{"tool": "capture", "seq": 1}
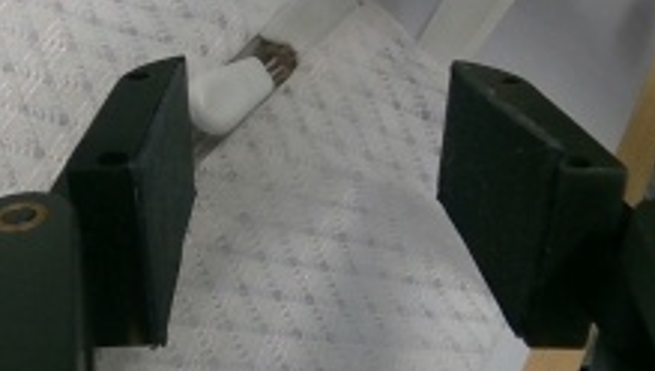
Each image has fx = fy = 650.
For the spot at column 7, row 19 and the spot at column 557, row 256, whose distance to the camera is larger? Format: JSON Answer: {"answer": "spot at column 7, row 19"}
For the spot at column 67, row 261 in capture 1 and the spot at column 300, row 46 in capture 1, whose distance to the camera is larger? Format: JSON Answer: {"answer": "spot at column 300, row 46 in capture 1"}
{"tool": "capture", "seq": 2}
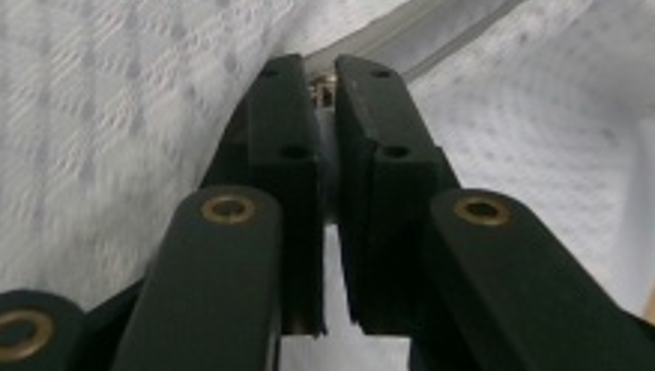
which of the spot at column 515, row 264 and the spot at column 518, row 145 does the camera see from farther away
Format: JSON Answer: {"answer": "spot at column 518, row 145"}
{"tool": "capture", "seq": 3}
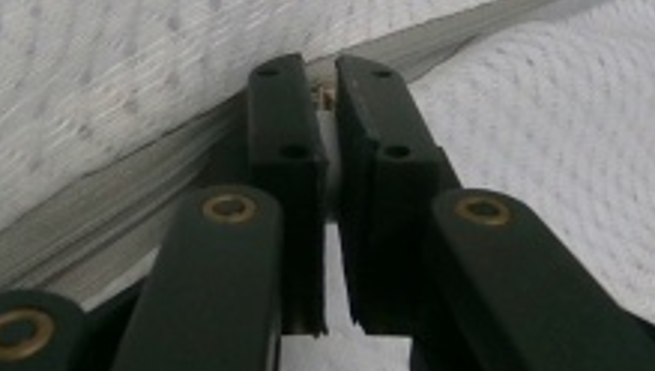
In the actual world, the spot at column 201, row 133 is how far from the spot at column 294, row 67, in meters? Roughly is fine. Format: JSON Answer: {"answer_m": 0.02}
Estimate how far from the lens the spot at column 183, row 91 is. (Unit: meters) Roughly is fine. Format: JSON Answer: {"answer_m": 0.10}
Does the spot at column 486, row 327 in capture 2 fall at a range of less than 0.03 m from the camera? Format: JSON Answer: {"answer": false}
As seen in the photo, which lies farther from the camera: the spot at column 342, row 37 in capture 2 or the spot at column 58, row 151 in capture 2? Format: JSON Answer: {"answer": "spot at column 342, row 37 in capture 2"}
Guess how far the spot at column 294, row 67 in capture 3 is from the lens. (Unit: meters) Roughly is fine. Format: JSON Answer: {"answer_m": 0.11}
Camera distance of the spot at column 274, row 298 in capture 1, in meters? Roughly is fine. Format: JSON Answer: {"answer_m": 0.13}
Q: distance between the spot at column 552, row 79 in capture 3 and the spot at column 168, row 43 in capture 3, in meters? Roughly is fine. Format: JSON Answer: {"answer_m": 0.10}
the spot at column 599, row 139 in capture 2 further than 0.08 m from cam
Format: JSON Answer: {"answer": true}
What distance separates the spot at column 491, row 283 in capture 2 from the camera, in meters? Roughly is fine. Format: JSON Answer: {"answer_m": 0.07}
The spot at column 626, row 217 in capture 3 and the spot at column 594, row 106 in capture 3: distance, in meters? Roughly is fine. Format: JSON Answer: {"answer_m": 0.03}
